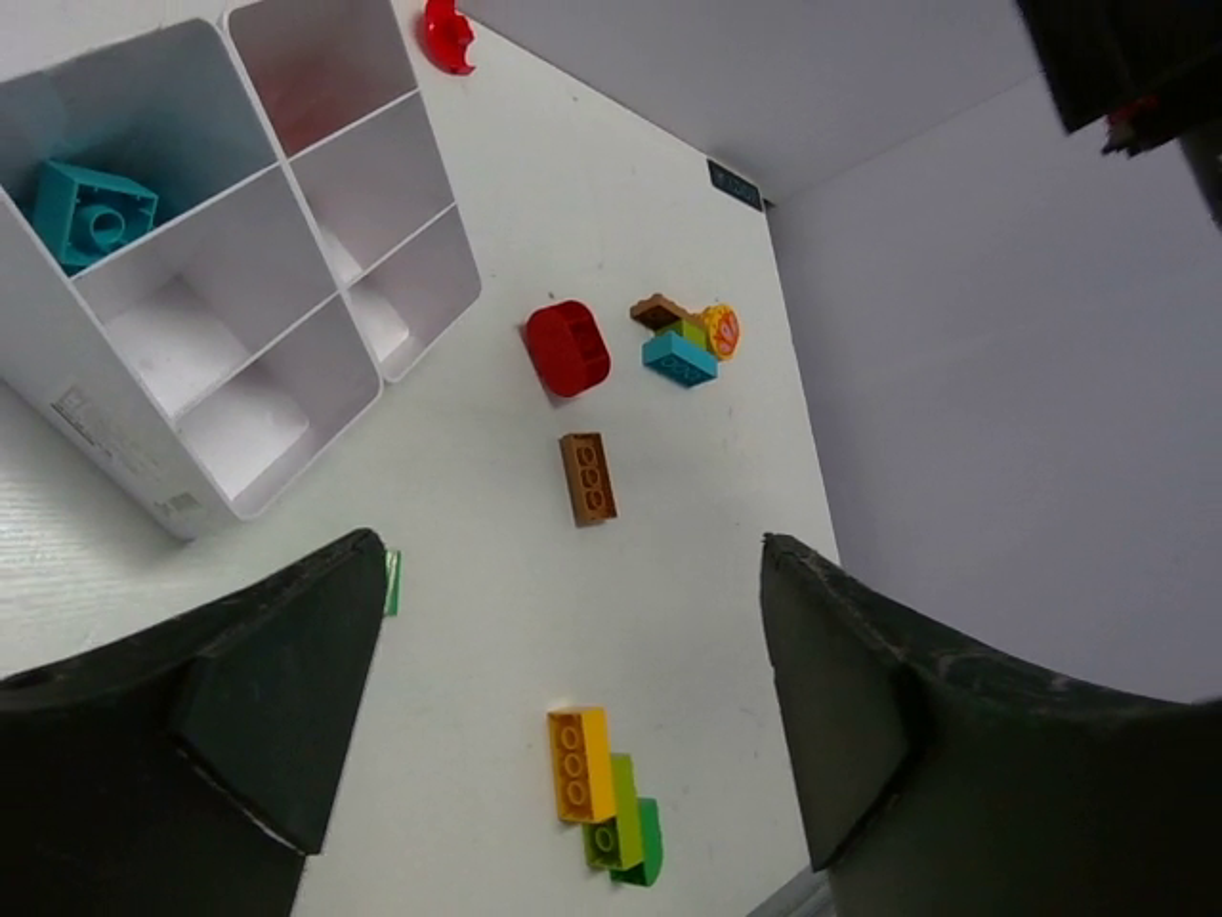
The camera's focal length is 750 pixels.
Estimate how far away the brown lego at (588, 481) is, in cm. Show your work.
Real span ≈ 6.4 cm
Edge pixels: (579, 434), (597, 522)
Span in the image = sqrt((597 - 579)^2 + (522 - 434)^2) = 90 px
Distance from the camera = focal length * real span / span in the image = 750 * 6.4 / 90 = 53.3 cm
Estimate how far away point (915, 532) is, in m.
0.82
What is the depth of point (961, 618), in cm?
78.7
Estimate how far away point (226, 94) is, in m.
0.27
